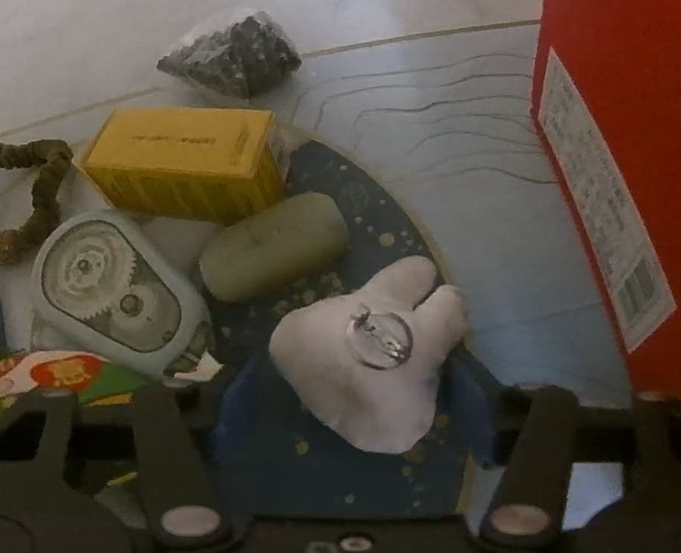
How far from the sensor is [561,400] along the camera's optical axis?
89mm

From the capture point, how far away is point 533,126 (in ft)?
0.690

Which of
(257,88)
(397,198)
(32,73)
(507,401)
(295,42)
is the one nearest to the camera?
(507,401)

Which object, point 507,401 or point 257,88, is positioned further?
point 257,88

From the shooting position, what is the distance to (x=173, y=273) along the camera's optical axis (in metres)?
0.183

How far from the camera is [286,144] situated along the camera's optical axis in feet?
0.732

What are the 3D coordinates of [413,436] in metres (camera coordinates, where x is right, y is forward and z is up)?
(0.020, 0.149, -0.044)

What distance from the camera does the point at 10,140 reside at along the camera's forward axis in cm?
25.3

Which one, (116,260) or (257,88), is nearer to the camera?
(116,260)

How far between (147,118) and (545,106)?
0.492ft

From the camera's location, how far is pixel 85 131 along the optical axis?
24.6 cm

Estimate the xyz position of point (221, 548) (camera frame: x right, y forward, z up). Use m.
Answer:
(-0.013, 0.056, -0.030)

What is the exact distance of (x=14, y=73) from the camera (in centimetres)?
28.2

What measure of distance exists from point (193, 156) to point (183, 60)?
69 millimetres

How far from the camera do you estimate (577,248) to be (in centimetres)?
18.5

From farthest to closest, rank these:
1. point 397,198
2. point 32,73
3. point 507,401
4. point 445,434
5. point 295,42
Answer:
point 32,73 → point 295,42 → point 397,198 → point 445,434 → point 507,401

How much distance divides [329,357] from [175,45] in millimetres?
199

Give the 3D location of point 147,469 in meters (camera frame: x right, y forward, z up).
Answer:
(-0.026, 0.070, -0.027)

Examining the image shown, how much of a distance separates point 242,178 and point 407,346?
0.254 feet

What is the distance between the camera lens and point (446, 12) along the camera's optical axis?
9.86 inches

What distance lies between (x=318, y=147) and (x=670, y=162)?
13.9 centimetres

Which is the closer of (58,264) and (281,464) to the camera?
(281,464)

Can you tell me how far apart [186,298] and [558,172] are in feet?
0.459
